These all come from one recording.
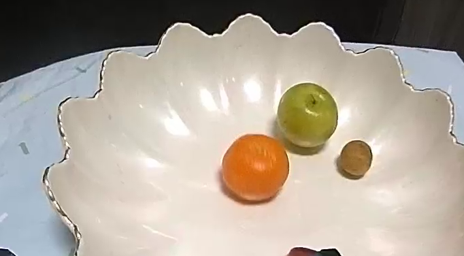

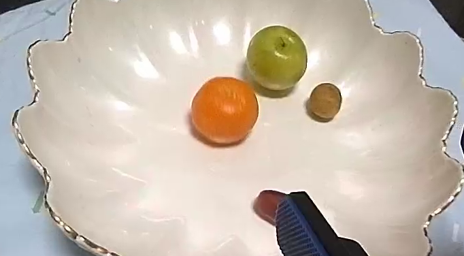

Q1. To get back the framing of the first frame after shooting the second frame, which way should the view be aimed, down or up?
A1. Up.

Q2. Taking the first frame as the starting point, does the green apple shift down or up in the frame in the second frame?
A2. Up.

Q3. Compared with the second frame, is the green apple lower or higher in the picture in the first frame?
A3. Lower.

